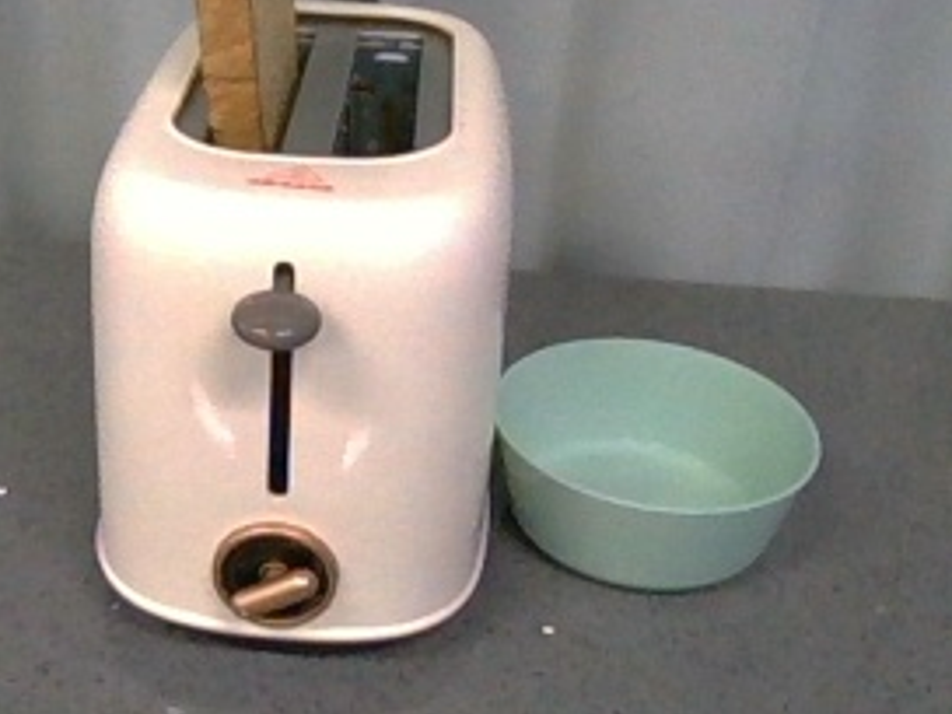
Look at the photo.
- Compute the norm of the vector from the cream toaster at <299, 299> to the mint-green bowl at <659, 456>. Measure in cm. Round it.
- 25 cm.
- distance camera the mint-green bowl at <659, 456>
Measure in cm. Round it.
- 57 cm.
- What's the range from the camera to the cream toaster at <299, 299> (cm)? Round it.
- 37 cm.
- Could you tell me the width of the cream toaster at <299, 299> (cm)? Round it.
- 12 cm.
